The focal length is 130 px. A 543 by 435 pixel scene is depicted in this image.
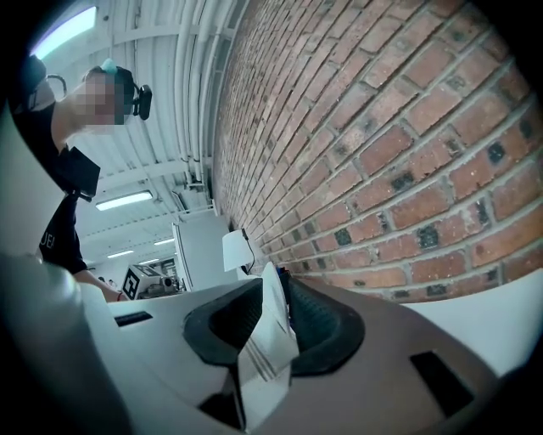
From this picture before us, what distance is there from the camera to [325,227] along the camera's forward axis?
347mm

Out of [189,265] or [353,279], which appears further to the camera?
[189,265]

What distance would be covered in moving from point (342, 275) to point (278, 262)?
375 mm

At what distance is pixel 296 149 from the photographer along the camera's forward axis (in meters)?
0.370

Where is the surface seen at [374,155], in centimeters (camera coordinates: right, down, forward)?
(19.8, -12.0, 19.6)

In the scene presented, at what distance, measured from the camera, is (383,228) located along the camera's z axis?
0.211m

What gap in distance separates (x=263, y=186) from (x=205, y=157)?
6.204ft

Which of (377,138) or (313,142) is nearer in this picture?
(377,138)

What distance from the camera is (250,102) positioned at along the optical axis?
0.526 meters

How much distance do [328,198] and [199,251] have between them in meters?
1.261

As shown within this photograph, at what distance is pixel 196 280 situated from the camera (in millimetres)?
1032

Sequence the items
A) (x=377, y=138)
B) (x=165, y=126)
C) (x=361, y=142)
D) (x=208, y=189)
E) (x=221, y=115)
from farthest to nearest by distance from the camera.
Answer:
(x=208, y=189) > (x=165, y=126) > (x=221, y=115) > (x=361, y=142) > (x=377, y=138)

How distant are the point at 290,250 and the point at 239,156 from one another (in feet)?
2.225

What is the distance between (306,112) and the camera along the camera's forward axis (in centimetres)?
29.5

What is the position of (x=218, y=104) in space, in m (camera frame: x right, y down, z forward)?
(-0.598, -1.262, 1.083)

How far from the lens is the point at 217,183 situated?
182.9 centimetres

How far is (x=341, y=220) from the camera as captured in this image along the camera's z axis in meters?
0.297

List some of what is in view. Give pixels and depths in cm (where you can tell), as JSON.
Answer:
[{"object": "brick wall", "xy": [407, 127]}, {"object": "lamp", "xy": [238, 249], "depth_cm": 59.0}, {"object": "white backpack fabric", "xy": [269, 341]}]
